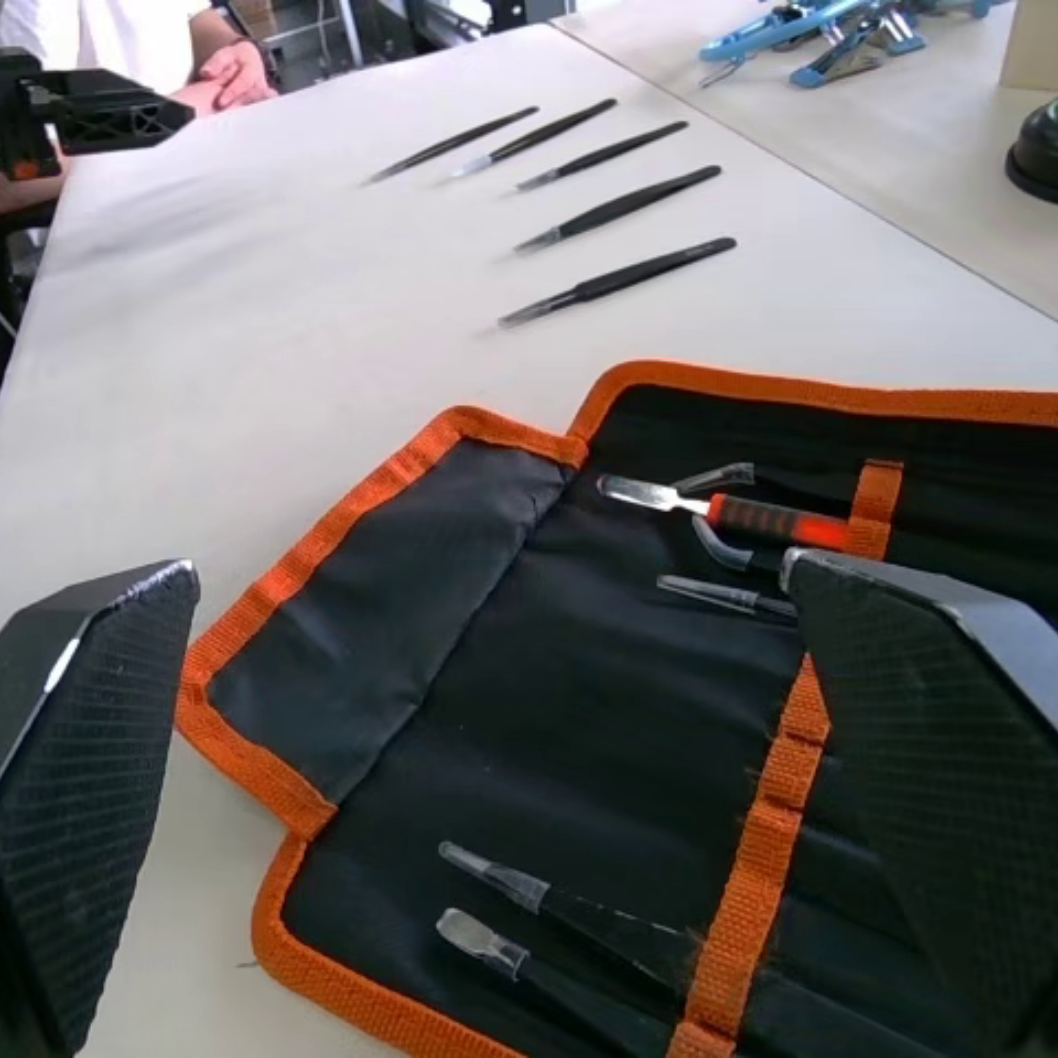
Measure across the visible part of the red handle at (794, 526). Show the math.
Physical size ≈ 3.5 cm
Opposite edges: (711, 509), (845, 537)
Size in pixels = √((845 − 711)² + (537 − 509)²) = 137 px
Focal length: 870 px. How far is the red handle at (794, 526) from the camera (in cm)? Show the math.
Distance from the camera = focal length × physical size ÷ size in pixels = 870 × 3.5 ÷ 137 = 22.2 cm
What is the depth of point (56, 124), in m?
0.444
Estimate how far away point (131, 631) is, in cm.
8.0
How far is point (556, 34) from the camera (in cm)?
66.4
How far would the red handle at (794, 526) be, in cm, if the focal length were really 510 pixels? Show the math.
Distance from the camera = focal length × physical size ÷ size in pixels = 510 × 3.5 ÷ 137 = 13.0 cm
